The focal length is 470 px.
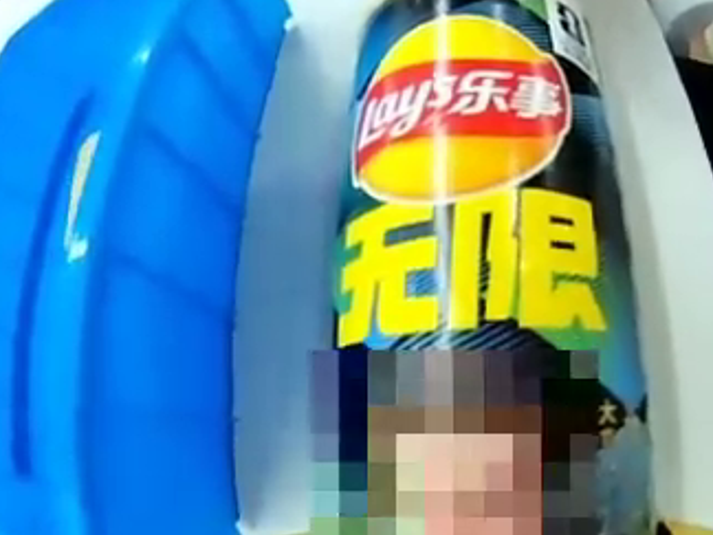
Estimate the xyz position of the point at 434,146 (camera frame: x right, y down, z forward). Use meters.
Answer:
(0.012, -0.020, 0.073)

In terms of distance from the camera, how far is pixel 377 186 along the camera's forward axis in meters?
0.078

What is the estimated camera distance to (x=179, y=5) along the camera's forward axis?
0.363ft

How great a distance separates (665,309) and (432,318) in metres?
0.092

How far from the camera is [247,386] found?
147mm

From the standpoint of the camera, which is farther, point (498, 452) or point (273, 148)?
point (273, 148)

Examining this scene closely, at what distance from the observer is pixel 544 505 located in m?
0.053

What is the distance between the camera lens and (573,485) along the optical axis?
54mm

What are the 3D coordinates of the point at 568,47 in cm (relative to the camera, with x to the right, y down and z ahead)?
(3.9, -4.5, 7.8)

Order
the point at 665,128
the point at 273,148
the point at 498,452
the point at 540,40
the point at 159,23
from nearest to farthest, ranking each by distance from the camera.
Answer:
the point at 498,452
the point at 540,40
the point at 159,23
the point at 665,128
the point at 273,148

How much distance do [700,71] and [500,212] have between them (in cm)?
31.7

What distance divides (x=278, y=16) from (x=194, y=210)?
10.7cm

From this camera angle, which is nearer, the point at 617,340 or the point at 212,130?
the point at 617,340

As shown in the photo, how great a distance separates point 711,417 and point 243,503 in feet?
0.486

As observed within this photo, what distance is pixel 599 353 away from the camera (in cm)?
6.1

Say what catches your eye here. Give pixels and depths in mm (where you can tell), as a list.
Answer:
- can (476, 324): 63 mm
- blue box (93, 258)

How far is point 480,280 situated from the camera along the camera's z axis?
6.4 cm

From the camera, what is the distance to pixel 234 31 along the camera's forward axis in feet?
0.488
